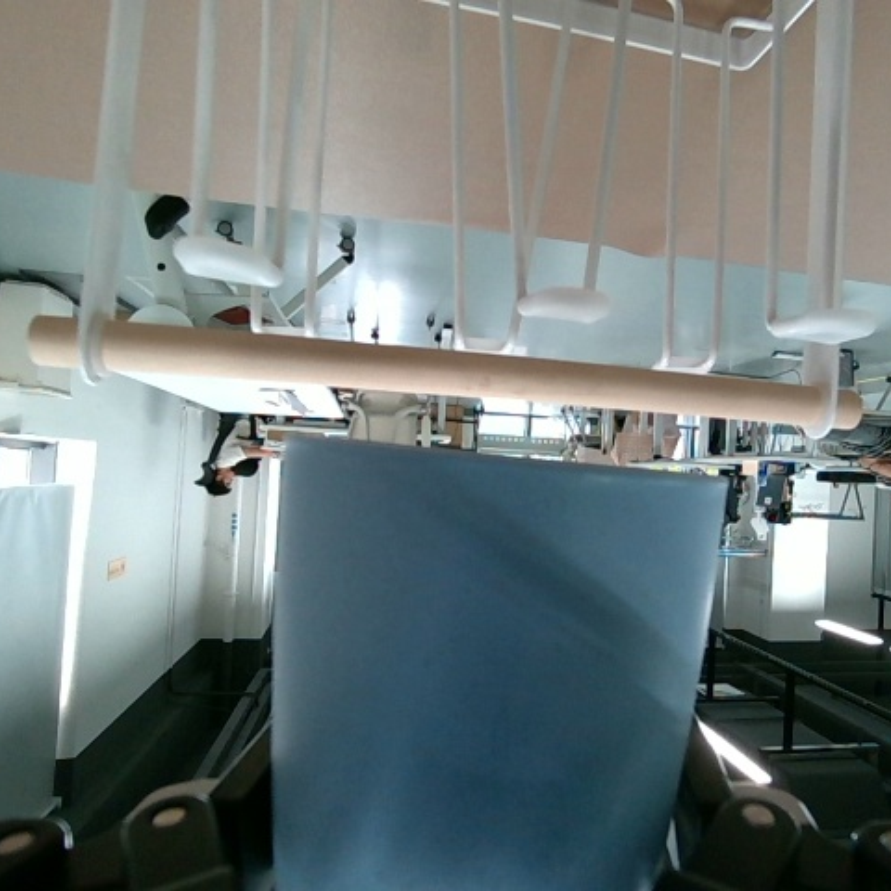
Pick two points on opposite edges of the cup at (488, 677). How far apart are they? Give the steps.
Actual span ≈ 7.2 cm
Endpoints: (272, 663), (695, 692)
Apparent span = √((695 - 272)² + (692 - 663)²) = 424 px
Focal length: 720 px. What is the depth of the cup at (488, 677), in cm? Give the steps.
Depth = focal length × actual span / apparent span = 720 × 7.2 / 424 = 12.2 cm
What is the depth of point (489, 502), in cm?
11.1
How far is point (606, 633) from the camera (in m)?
0.118
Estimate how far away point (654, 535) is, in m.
0.118
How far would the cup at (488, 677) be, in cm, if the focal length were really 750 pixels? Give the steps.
Depth = focal length × actual span / apparent span = 750 × 7.2 / 424 = 12.7 cm
